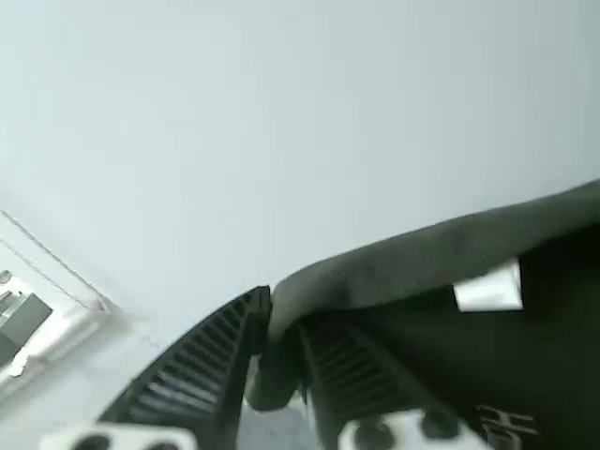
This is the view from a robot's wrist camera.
### Quick sanity check: the surface at (x=423, y=22) more than 90 centimeters out from the camera?
A) No B) Yes
A

### Is the surface at (x=36, y=97) nearer than 20 centimeters to the camera or not?
A) Yes B) No
B

### At what distance from the camera does the surface at (x=506, y=109) appear?
A) 83.5 centimeters B) 327.7 centimeters C) 42.2 centimeters D) 165.4 centimeters
C

### Is it more than 90 centimeters from the camera to the surface at (x=128, y=74)?
A) Yes B) No
B

### The surface at (x=313, y=93) is how far from the camera?
A) 43.5 centimeters B) 136.5 centimeters C) 77.1 centimeters D) 241.8 centimeters
A

### how far is the surface at (x=228, y=97) from the surface at (x=313, y=93) in real life
A) 16.0 centimeters B) 9.1 centimeters
B

